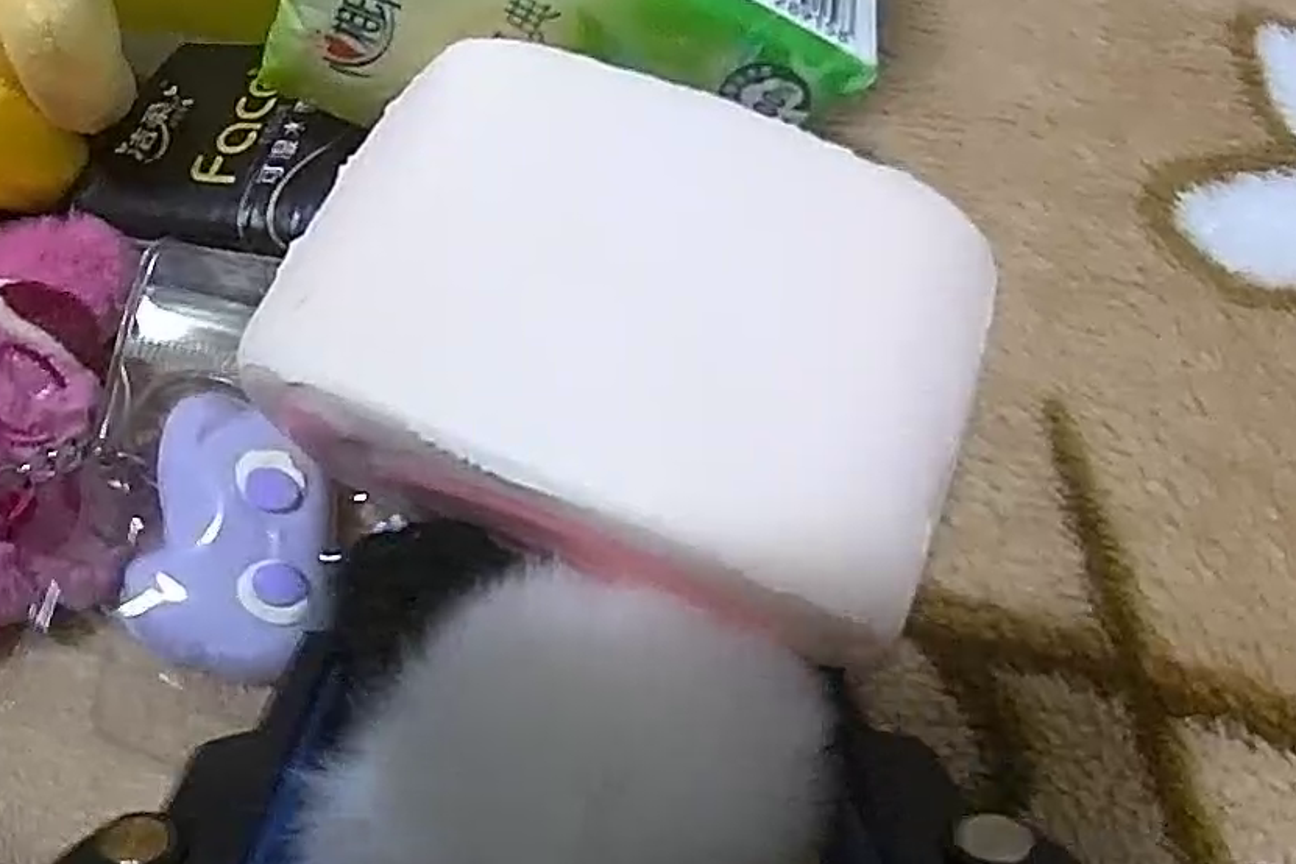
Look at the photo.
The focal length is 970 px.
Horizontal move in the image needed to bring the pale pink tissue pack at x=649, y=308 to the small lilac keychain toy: left.
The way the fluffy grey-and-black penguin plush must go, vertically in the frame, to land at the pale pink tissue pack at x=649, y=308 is up.
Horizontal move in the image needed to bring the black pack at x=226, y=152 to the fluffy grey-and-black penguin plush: right.
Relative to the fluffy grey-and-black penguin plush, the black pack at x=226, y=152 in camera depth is farther.
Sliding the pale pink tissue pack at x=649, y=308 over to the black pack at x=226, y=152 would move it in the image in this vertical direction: up.
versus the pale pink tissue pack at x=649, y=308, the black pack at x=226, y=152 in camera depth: farther
